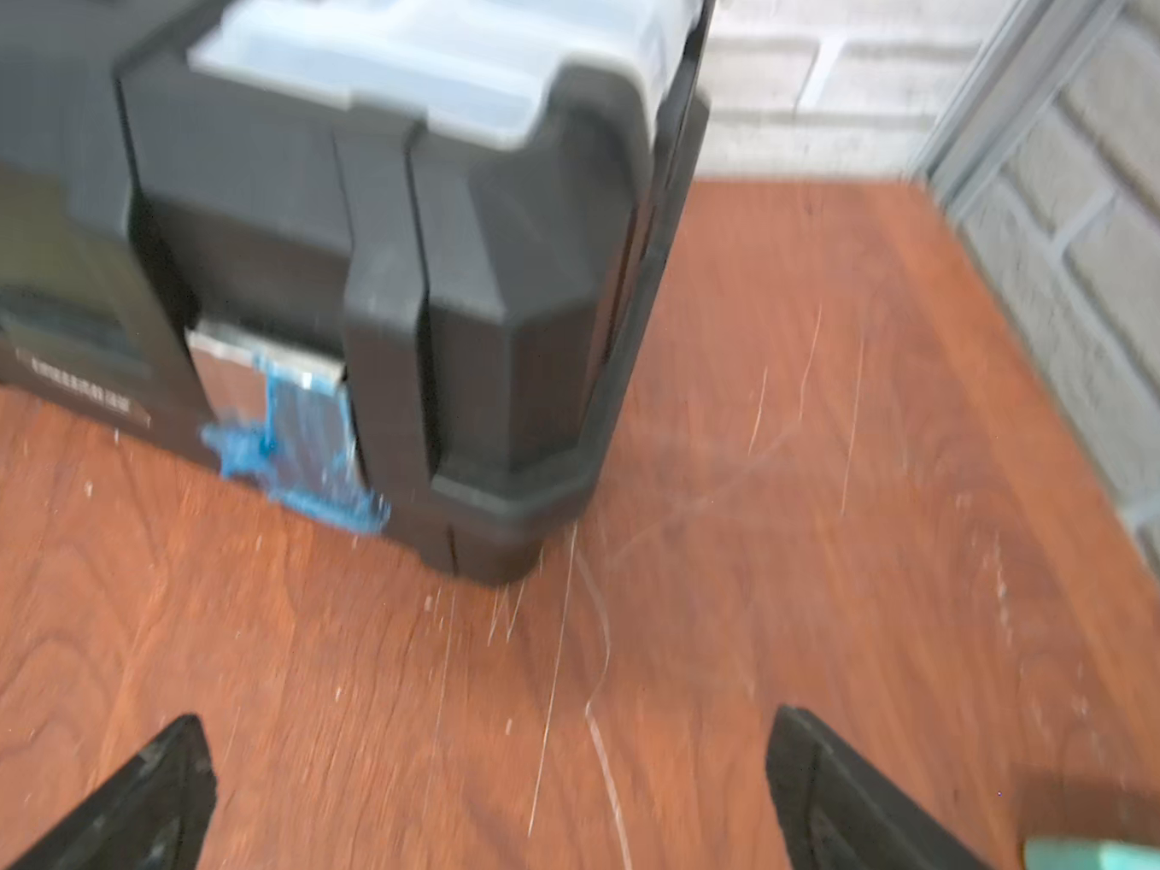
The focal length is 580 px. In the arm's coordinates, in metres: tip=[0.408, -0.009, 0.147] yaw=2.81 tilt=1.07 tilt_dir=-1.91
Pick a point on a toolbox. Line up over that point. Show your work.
Toolbox: at (253, 181)
Spot straight below the gripper: (492, 803)
Gap right in the picture ~ -0.056 m
Gap up in the picture ~ 0.101 m
Picture right, in the arm's axes = (cos(yaw), sin(yaw)) = (cos(2.81), sin(2.81)) = (-0.946, 0.326)
Picture up, in the arm's axes = (-sin(yaw), cos(yaw)) = (-0.326, -0.946)
Move = gap right * picture right + gap up * picture up = -0.056 * (-0.946, 0.326) + 0.101 * (-0.326, -0.946) = (0.020, -0.114) m
Target = tip + move = (0.408, -0.009) + (0.020, -0.114) = (0.428, -0.123) m
Length of the move = sqrt(0.020**2 + (-0.114)**2) = 0.116 m
Lined up before the move (within 0.02 m)? 0.116 >= 0.02, so no
